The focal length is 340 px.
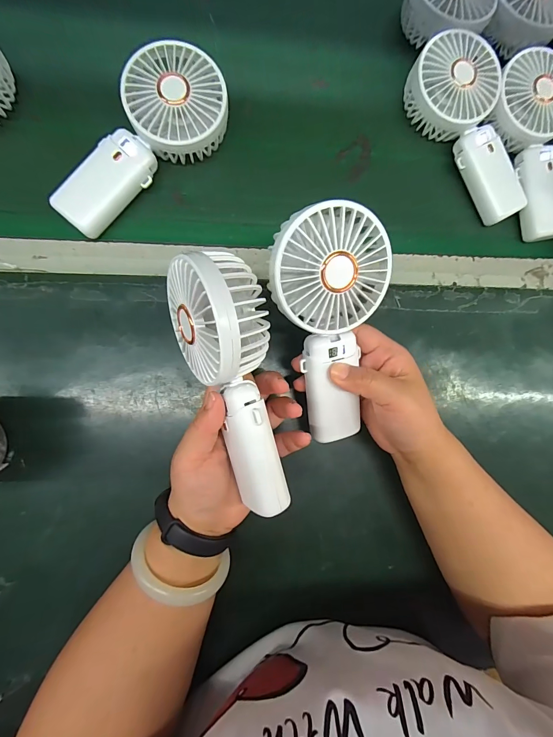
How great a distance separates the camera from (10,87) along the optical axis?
0.984ft

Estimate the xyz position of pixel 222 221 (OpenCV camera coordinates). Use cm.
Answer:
(-5.3, -14.4, 33.4)

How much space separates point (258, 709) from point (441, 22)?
0.579 meters

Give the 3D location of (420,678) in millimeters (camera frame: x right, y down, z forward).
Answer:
(86, 185, 203)

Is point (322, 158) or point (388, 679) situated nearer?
point (388, 679)

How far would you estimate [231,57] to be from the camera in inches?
13.69

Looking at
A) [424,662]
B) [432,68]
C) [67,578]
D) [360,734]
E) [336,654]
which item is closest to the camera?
[360,734]

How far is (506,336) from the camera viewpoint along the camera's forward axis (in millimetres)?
358

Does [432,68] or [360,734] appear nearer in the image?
[360,734]

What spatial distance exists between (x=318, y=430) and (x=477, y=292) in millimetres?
226

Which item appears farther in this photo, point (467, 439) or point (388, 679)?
point (467, 439)

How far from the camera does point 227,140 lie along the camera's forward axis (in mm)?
339

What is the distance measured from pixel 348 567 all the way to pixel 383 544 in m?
0.041

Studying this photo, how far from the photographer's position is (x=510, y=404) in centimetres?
35.5

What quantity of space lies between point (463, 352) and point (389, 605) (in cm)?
26.1

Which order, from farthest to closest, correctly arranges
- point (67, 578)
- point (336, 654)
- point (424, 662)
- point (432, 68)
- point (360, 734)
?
point (432, 68), point (67, 578), point (336, 654), point (424, 662), point (360, 734)

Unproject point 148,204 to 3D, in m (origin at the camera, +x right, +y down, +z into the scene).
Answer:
(-0.121, -0.154, 0.322)

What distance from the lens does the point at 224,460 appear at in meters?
0.253

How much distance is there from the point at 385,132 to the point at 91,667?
0.534m

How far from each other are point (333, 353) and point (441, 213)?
0.226 m

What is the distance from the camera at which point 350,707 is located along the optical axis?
0.195m

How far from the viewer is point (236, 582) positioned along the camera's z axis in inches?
12.29

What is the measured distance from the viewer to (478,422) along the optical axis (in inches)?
13.82
